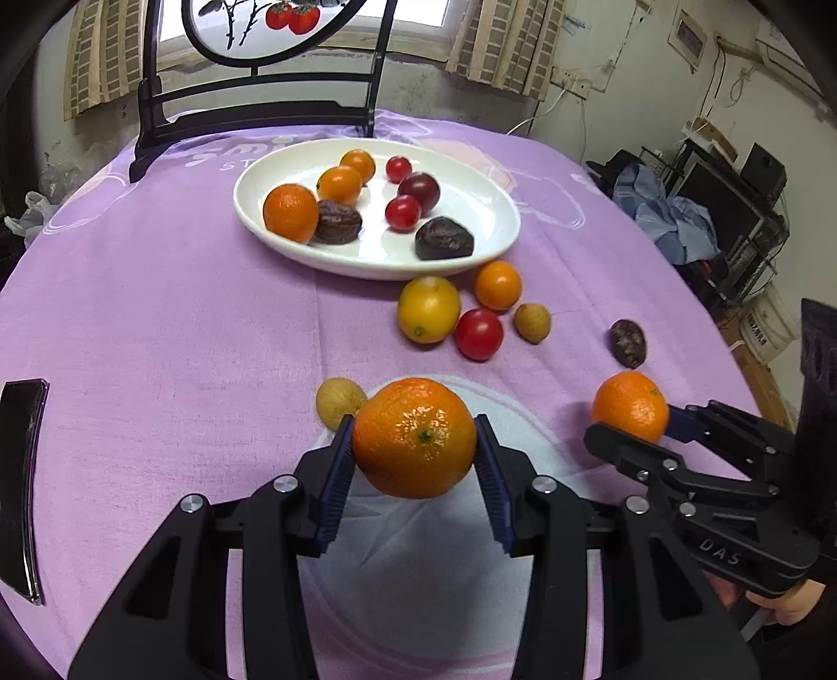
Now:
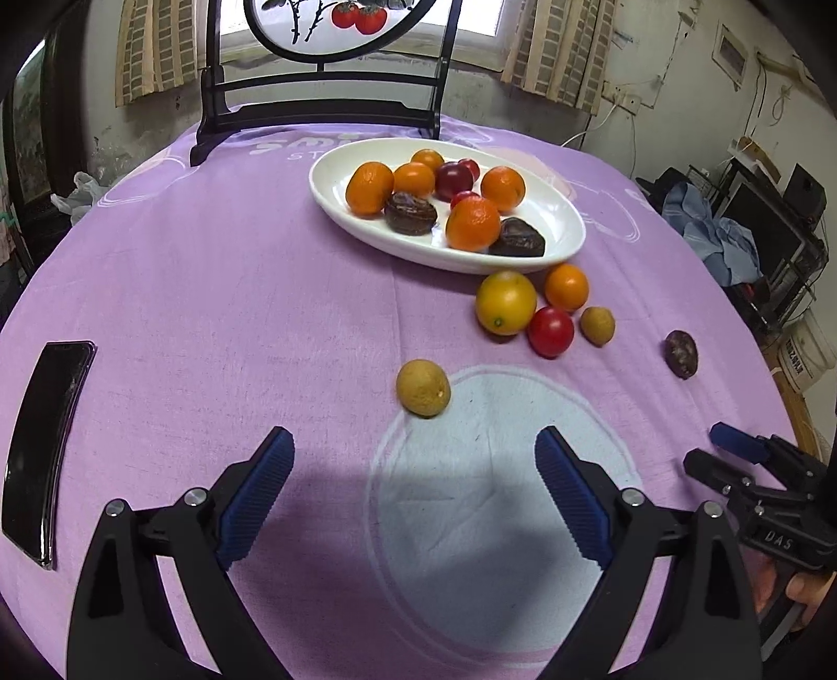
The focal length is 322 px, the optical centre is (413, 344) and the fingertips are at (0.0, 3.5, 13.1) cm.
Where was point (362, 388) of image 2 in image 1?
[286, 409]
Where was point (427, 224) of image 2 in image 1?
[354, 230]
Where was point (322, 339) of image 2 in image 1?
[247, 361]
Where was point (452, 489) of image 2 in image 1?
[378, 504]
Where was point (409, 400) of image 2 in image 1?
[328, 420]
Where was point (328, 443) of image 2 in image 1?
[257, 466]
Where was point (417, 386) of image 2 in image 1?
[333, 407]
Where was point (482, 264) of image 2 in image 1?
[403, 271]
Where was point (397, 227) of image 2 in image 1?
[323, 238]
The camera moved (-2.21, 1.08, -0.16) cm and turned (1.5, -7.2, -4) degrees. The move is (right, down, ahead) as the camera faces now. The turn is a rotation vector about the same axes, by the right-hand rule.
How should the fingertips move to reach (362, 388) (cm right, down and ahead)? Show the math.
In image 1: (286, 409)
Lens distortion: too large to triangulate
Depth ~ 16.3 cm
Right of the camera = (x - centre x) * depth / focal length = (362 - 413) * 16.3 / 322 = -2.6 cm
Down from the camera = (y - centre y) * depth / focal length = (388 - 344) * 16.3 / 322 = 2.2 cm
From the fingertips = (right, down, depth) - fingertips = (-2.6, 2.2, 16.3) - (0.0, 3.5, 13.1) = (-2.6, -1.3, 3.2) cm
Is that point where the fingertips would close? no
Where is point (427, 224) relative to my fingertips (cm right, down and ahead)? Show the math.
In image 1: (354, 230)
Lens distortion: too large to triangulate
Depth ~ 23.4 cm
Right of the camera ~ 1.0 cm
Down from the camera ~ -9.2 cm
From the fingertips = (right, down, depth) - fingertips = (1.0, -9.2, 23.4) - (0.0, 3.5, 13.1) = (1.0, -12.7, 10.3) cm
Is that point where the fingertips would close? no
